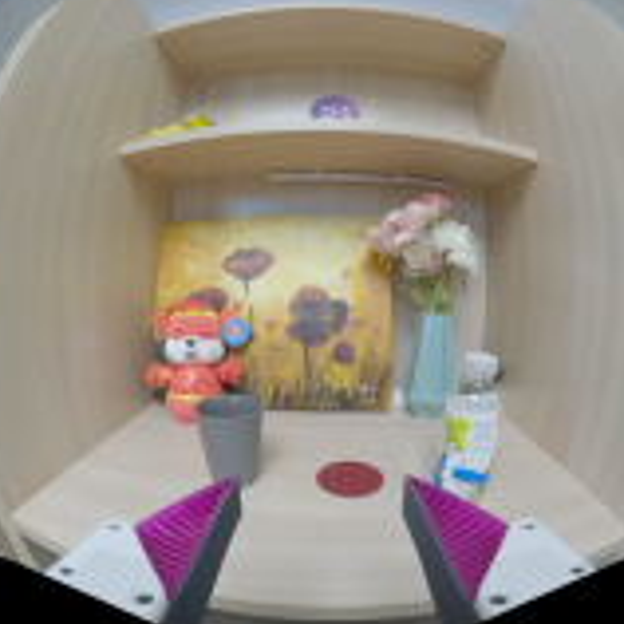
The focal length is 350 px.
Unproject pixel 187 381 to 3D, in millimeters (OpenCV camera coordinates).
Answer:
(-222, 119, 580)

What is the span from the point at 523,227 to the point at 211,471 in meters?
0.668

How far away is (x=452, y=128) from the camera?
719 mm

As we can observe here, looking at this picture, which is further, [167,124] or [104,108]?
[167,124]

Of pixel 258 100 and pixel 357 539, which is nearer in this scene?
pixel 357 539

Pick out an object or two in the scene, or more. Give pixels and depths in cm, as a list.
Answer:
- small dark red coaster (349, 479): 41.0 cm
- grey cup (234, 436): 36.9 cm
- orange plush toy (191, 357): 57.9 cm
- light wooden desk (290, 539): 29.3 cm

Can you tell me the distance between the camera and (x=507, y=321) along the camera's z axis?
62.9cm

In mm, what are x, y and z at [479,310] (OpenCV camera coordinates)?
(396, -12, 751)

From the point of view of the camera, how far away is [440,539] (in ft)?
0.292

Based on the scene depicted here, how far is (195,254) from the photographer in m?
0.717

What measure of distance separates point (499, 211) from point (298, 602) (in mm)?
764

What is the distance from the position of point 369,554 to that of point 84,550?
285 millimetres

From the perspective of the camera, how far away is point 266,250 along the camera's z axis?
70.9 centimetres

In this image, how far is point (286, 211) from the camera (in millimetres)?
753

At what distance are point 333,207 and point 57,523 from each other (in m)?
0.761

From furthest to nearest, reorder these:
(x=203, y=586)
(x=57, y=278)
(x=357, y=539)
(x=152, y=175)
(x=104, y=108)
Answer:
(x=152, y=175) → (x=104, y=108) → (x=57, y=278) → (x=357, y=539) → (x=203, y=586)

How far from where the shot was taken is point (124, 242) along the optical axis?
0.571 metres

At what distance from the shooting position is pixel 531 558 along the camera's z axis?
0.207 feet
